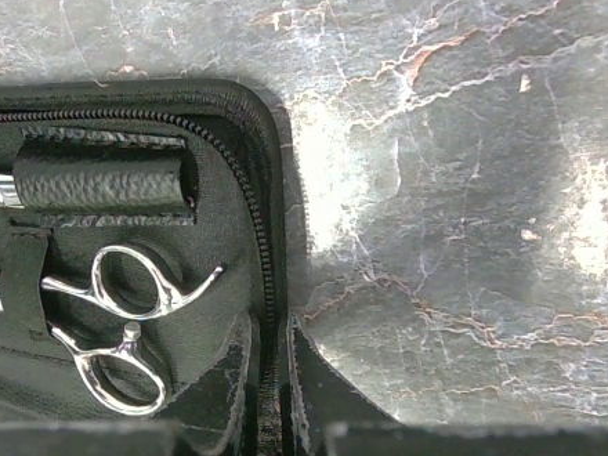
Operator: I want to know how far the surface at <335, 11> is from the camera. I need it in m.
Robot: 0.125
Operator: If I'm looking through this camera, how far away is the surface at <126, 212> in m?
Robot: 0.148
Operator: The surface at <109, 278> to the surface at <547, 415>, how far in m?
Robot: 0.123
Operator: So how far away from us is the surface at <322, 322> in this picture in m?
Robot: 0.148
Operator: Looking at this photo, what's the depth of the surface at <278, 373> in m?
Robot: 0.143
